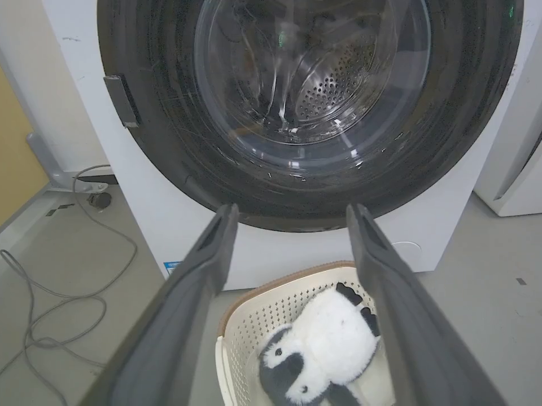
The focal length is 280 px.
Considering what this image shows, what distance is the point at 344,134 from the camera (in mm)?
440

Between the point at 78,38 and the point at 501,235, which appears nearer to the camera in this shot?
the point at 78,38

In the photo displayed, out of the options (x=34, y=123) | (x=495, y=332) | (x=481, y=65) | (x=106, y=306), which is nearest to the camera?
(x=481, y=65)

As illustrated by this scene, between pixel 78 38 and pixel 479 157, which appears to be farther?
pixel 479 157

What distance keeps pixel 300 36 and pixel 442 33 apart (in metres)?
0.181

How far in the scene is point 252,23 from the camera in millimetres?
351

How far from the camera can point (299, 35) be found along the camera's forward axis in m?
0.366

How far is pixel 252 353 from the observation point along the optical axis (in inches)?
20.30

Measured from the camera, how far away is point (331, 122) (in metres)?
0.439

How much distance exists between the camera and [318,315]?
1.532 ft

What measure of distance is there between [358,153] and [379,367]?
0.372 meters

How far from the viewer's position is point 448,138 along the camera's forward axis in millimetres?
364

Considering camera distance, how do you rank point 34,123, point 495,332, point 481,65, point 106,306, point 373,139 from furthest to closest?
point 34,123, point 106,306, point 495,332, point 373,139, point 481,65

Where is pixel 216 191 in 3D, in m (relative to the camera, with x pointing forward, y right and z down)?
(0.422, -0.082, -0.017)

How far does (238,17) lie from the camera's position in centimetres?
34.1

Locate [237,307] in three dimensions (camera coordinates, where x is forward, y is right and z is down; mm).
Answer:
(465, -56, 174)

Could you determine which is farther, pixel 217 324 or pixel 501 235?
pixel 501 235

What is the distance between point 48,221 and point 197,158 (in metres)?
0.863

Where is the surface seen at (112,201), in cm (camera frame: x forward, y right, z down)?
(101.5, -55.8, -0.7)

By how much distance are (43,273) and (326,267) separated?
30.35 inches

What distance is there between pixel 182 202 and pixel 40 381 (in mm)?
470

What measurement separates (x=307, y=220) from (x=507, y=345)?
490 mm

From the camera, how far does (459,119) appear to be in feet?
1.137
